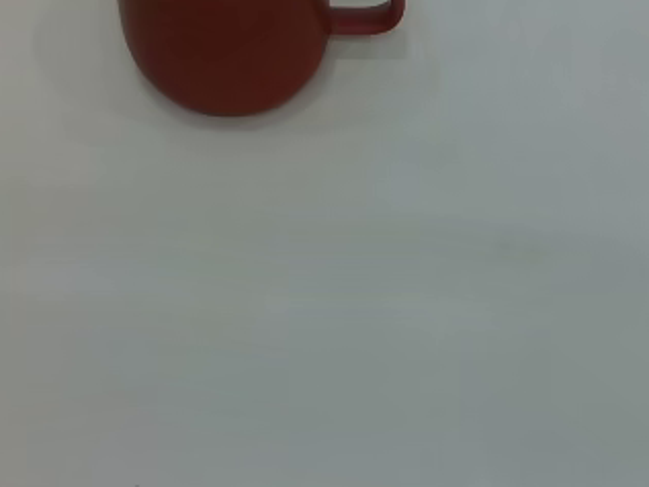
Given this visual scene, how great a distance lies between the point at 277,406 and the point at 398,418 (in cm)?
5.0

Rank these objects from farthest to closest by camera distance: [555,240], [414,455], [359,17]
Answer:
[359,17]
[555,240]
[414,455]

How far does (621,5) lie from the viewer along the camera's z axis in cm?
62.0

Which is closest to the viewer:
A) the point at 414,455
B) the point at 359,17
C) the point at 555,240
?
the point at 414,455

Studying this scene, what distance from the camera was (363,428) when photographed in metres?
0.506

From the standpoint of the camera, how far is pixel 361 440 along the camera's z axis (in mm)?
503

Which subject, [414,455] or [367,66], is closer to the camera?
[414,455]

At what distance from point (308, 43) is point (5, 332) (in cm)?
18.4

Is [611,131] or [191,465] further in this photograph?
[611,131]

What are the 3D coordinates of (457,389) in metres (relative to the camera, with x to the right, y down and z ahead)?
(0.055, 0.061, 0.514)

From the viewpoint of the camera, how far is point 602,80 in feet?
1.953

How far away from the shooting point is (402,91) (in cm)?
59.7

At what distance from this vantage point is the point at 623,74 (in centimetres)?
59.7

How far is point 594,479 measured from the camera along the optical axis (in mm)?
490

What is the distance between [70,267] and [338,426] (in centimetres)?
14.0

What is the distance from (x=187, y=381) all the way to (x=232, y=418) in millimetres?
26

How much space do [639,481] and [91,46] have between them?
0.331m

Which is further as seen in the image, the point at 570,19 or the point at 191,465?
the point at 570,19

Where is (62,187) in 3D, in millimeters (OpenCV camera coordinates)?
(-118, -25, 575)

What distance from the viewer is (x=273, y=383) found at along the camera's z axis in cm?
51.9

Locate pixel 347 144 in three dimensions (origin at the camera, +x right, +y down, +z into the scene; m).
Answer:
(0.011, -0.046, 0.582)

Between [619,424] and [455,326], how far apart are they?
0.080 m

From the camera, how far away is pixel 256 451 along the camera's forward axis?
503 millimetres
